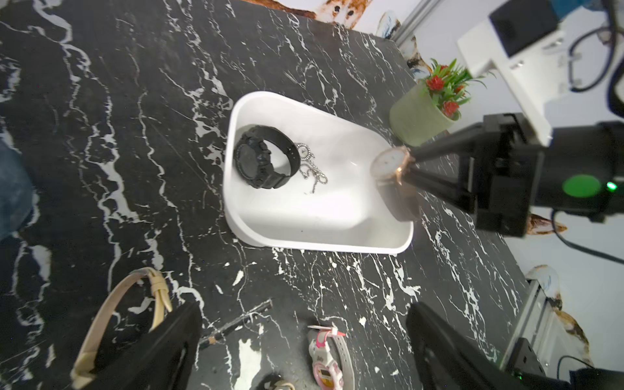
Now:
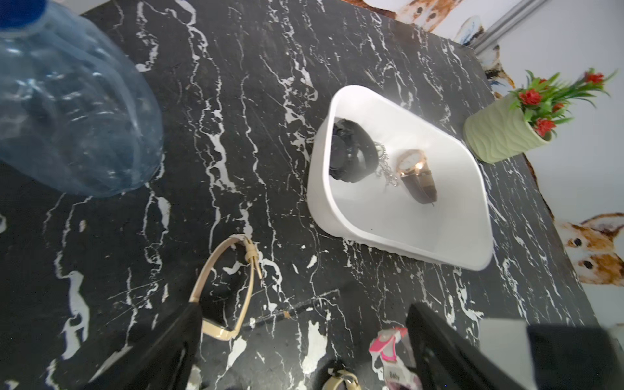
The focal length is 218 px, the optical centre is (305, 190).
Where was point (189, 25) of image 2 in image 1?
[63, 43]
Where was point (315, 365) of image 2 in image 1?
[249, 384]
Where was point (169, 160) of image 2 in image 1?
[46, 200]
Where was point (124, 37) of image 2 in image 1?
out of view
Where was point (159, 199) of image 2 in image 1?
[34, 248]
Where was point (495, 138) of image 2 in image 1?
[414, 123]
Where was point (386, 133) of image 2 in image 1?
[307, 133]
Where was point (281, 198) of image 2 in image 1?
[197, 218]
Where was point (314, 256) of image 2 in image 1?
[240, 272]
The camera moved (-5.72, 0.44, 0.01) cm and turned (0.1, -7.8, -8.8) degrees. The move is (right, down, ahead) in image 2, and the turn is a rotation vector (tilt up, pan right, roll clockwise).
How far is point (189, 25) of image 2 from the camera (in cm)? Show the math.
Match in image 1: (63, 43)
Lens distortion: small, but non-square pixels can throw off triangulation
Depth ≈ 25.4 cm
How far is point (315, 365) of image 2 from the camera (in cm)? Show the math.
Match in image 1: (249, 384)
Lens distortion: small, but non-square pixels can throw off triangulation
Depth ≈ 20.4 cm
